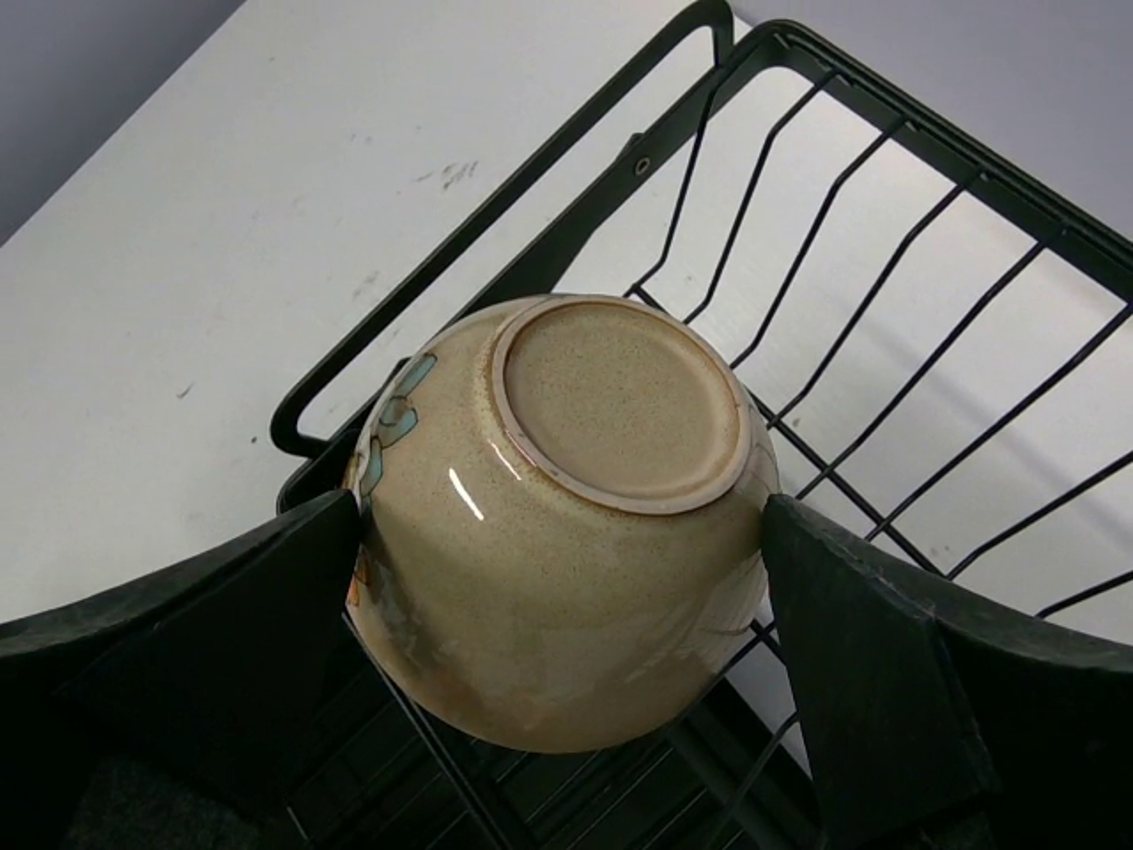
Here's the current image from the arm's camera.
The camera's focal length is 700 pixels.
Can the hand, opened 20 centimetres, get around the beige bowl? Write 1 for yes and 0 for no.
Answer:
1
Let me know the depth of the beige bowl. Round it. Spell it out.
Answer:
thirteen centimetres
